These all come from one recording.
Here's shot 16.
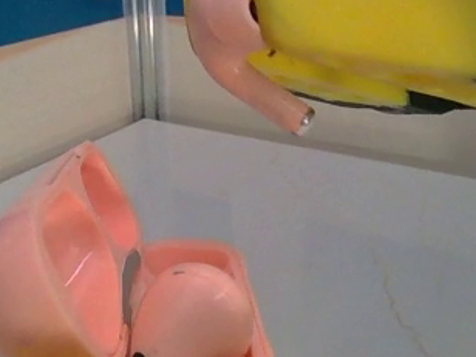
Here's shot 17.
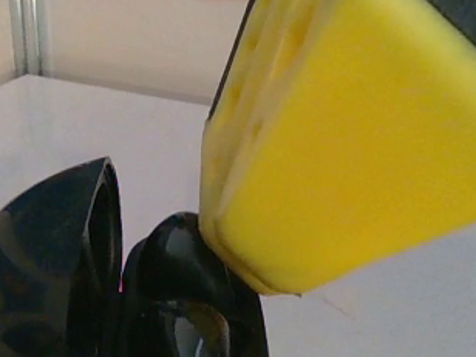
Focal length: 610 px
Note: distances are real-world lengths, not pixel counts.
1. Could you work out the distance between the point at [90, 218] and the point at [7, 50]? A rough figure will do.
approximately 0.79m
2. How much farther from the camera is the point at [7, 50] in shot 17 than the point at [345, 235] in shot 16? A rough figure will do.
0.28m
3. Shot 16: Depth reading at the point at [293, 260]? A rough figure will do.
approximately 0.47m
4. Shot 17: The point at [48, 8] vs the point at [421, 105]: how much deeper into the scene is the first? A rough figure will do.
approximately 0.73m
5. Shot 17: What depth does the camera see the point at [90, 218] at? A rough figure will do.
approximately 0.07m
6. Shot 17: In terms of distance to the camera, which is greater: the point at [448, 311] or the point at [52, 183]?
the point at [448, 311]
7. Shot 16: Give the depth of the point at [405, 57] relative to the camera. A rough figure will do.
approximately 0.09m
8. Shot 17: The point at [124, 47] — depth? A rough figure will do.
approximately 0.78m
